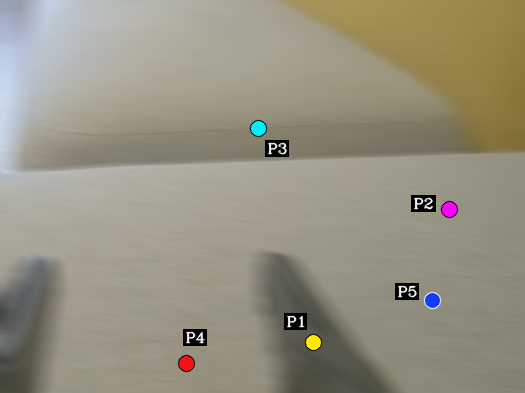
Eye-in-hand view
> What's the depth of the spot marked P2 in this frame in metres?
about 0.383 meters
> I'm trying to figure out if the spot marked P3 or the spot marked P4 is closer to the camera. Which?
the spot marked P4
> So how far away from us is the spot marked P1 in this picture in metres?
about 0.083 meters
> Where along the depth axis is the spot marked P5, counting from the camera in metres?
about 0.290 meters
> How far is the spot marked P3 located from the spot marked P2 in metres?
about 0.276 meters
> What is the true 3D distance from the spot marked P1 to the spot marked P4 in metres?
about 0.160 meters
